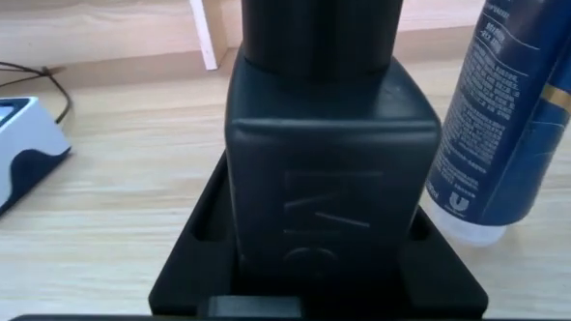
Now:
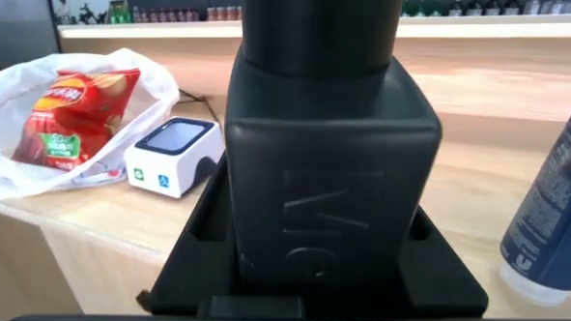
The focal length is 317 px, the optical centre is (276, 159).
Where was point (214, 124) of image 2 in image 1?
[29, 100]
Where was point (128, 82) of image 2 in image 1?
out of view
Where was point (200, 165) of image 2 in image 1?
[17, 165]
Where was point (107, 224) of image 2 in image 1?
out of view
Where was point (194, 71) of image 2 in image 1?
[28, 36]
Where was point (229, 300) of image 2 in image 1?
on the gripper
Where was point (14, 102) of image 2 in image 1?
out of view
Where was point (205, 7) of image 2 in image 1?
out of view
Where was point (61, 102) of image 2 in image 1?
out of view
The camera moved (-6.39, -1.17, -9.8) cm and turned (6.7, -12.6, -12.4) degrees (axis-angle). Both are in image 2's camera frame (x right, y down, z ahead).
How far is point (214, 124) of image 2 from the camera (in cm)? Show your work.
In image 1: (29, 100)
Lens distortion: small
With the camera's turn undone = (29, 100) rotated by (-6.7, 12.6, 12.4) degrees = (141, 105)
Parallax in x = 141 - 214 = -73 px
Pixels from centre = 141 - 276 = -135 px
Depth = (focal length × move right - pixels from centre × move ahead) / parallax = (317 × (-6.39) - (-135) × (-9.8)) / (-73) = (-2025.63 - 1323) / (-73) = -3348.63 / (-73) = 45.9 cm
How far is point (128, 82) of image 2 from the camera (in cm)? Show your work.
In image 1: out of view, so can't triangulate
Estimated depth ≈ 52.1 cm
